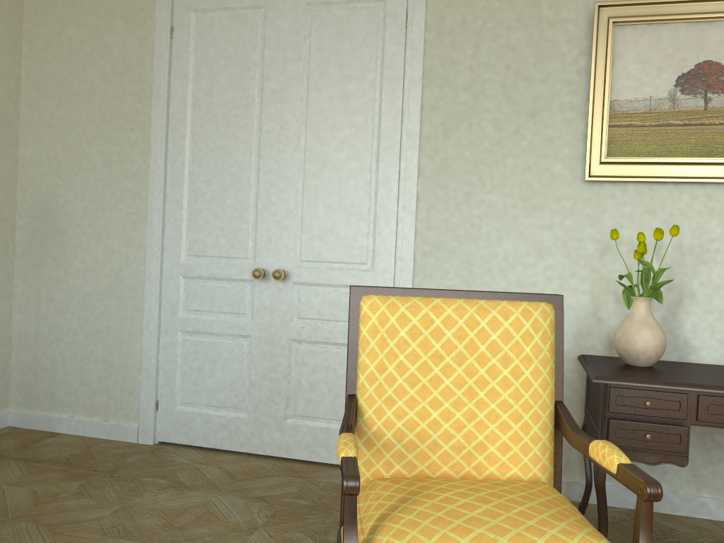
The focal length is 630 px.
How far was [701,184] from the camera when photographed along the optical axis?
119 inches

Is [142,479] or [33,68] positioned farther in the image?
[33,68]

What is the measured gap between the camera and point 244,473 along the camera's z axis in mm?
3345

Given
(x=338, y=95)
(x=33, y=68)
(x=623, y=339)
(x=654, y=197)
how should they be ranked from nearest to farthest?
(x=623, y=339)
(x=654, y=197)
(x=338, y=95)
(x=33, y=68)

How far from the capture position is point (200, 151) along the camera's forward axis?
370cm

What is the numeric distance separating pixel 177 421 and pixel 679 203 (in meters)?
3.00

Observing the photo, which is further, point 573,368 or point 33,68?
point 33,68

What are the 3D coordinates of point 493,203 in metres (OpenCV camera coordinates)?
(0.69, -0.36, 3.27)

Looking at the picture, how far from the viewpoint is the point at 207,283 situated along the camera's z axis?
3.70m

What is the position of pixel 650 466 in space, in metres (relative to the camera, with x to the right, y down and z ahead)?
(1.42, 0.96, 3.09)

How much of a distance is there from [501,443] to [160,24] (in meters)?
3.16

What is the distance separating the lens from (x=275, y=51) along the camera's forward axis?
141 inches

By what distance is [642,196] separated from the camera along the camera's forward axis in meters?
3.09

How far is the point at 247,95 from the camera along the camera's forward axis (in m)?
3.62

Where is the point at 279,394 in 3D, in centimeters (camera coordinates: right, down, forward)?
(-47, 71, 358)

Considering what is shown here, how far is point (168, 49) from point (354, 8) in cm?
114

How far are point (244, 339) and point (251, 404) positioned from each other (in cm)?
38

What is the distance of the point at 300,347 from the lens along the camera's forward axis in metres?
3.56

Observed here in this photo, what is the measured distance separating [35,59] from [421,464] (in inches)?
143

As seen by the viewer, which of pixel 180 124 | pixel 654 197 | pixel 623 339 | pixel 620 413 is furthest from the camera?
pixel 180 124

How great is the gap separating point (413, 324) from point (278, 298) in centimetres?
183

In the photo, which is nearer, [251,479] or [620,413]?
[620,413]

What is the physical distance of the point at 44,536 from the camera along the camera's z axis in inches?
99.0
